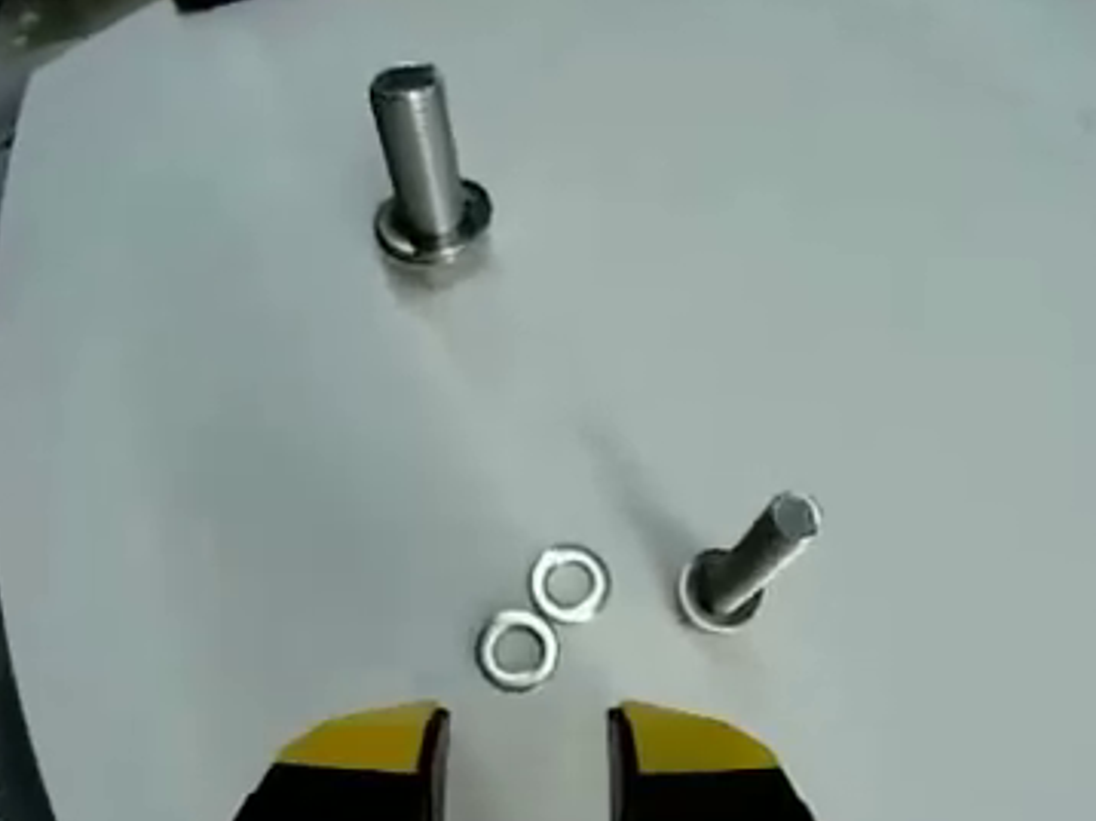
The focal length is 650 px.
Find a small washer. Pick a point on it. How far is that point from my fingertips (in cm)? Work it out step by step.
Where the fingertips would meet: pixel (559, 684), depth ≈ 12.8 cm
Small washer: pixel (503, 623), depth ≈ 14.6 cm
Ahead = object depth - fingertip depth = 14.6 - 12.8 = 1.8 cm
Right of the fingertips ≈ -1.2 cm
Down from the fingertips ≈ -0.8 cm
Total distance = √(ahead² + right² + down²) = √(1.8² + (-1.2)² + (-0.8)²) = 2.3 cm
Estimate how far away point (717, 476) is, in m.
0.16
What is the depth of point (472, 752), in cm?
13.3
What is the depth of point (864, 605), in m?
0.14
